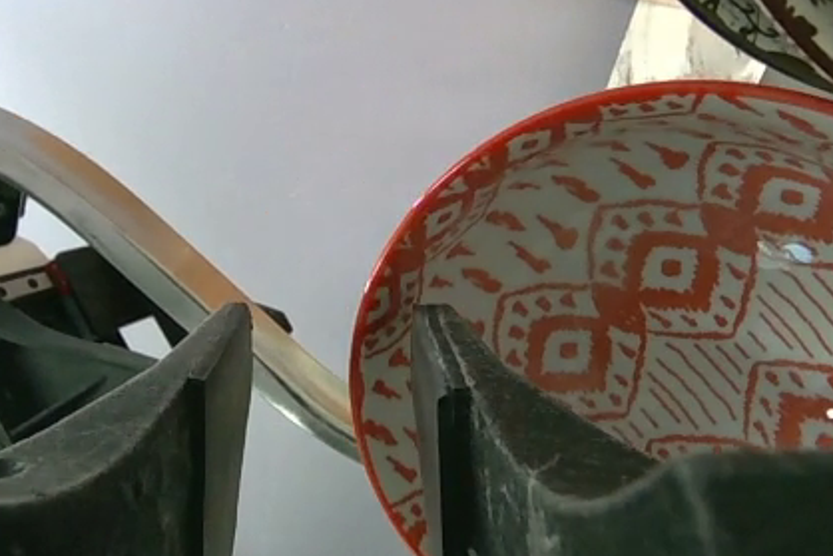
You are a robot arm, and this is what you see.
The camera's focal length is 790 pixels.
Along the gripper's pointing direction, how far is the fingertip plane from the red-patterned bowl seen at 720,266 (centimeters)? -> 2
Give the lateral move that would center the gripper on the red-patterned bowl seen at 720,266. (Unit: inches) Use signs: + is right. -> 3
